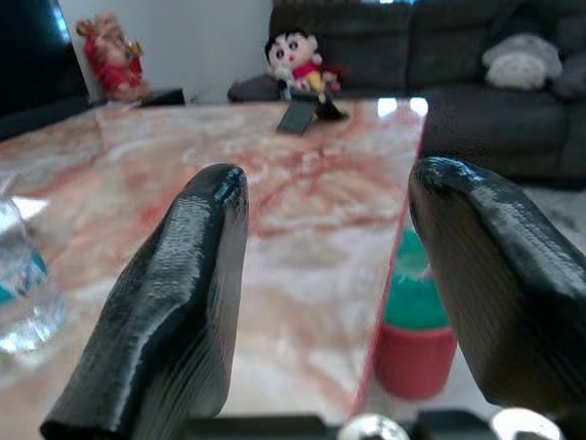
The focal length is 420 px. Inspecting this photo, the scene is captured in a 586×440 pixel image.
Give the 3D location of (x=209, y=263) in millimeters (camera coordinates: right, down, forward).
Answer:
(-12, 6, 60)

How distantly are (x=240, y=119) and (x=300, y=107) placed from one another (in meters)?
0.169

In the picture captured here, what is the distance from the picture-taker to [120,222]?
0.453m

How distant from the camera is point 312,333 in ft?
0.905

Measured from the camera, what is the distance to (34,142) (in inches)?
33.35

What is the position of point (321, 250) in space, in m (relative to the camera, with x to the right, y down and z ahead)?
(0.023, 0.026, 0.362)

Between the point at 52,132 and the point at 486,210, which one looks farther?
the point at 52,132

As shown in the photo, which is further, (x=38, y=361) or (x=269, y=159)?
(x=269, y=159)

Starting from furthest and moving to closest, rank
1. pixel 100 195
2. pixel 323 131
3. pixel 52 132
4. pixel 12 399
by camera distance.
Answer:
pixel 52 132, pixel 323 131, pixel 100 195, pixel 12 399

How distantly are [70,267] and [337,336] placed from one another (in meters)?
0.261

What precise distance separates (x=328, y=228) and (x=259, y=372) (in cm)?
17.4

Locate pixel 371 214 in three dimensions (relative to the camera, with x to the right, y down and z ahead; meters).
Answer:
(0.075, -0.005, 0.407)

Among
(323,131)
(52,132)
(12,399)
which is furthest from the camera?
(52,132)

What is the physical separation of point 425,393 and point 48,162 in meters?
0.902

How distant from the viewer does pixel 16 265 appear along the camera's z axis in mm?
289

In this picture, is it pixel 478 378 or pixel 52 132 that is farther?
pixel 52 132

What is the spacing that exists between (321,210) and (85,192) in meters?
0.327

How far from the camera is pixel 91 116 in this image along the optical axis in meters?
1.002

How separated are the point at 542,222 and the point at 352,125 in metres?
0.632

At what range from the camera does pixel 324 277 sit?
0.328 m

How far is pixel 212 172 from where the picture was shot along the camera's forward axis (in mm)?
85

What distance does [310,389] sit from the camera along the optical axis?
0.238 m

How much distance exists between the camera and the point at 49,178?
616mm
